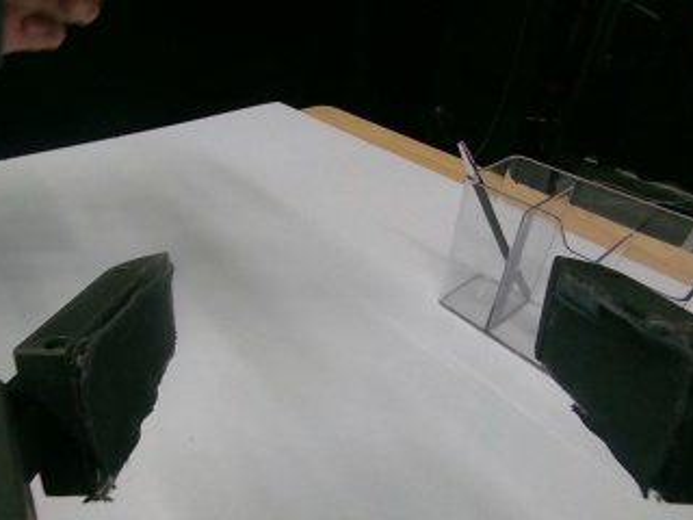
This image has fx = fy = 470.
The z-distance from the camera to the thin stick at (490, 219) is 29.1 cm.
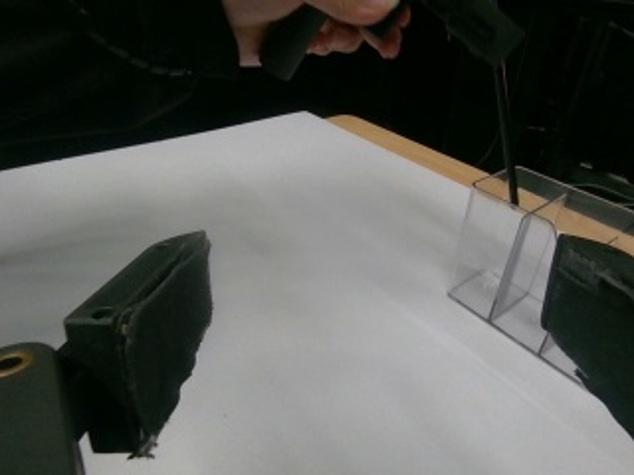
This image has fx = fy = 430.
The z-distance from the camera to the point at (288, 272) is 37.2 cm.
